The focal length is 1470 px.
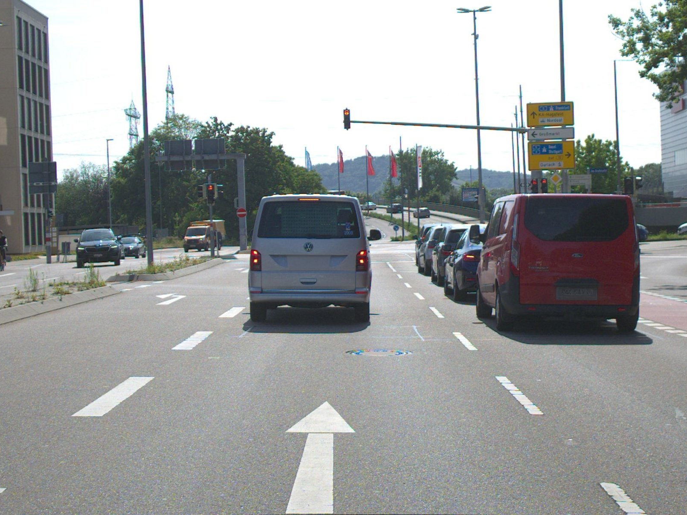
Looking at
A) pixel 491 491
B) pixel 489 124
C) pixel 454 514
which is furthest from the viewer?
pixel 489 124

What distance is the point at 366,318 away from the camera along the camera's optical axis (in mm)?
22463

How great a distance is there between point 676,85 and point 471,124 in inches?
864

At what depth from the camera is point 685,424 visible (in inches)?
436

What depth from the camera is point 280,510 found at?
7.84m

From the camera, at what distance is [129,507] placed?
7.89 metres

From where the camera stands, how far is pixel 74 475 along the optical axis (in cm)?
888

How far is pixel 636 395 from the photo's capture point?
13.0 meters

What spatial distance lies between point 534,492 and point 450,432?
7.73 ft

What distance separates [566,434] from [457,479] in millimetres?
2072

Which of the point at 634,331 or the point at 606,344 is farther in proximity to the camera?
the point at 634,331

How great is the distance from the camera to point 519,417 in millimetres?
11501

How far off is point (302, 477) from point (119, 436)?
2219 mm

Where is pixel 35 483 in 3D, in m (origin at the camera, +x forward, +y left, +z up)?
(8.59, 1.79, -1.31)

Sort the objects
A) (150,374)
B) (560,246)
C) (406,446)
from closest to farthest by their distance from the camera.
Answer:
(406,446)
(150,374)
(560,246)

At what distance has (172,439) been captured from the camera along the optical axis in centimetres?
1032

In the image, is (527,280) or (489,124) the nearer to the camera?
(527,280)

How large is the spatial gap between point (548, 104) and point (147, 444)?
175 ft

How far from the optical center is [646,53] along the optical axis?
138 feet

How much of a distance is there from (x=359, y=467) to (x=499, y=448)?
45.4 inches

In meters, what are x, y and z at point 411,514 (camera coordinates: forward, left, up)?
(7.73, -0.36, -1.34)

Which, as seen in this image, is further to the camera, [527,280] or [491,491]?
[527,280]

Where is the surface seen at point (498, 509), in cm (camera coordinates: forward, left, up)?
(781, -82, -133)
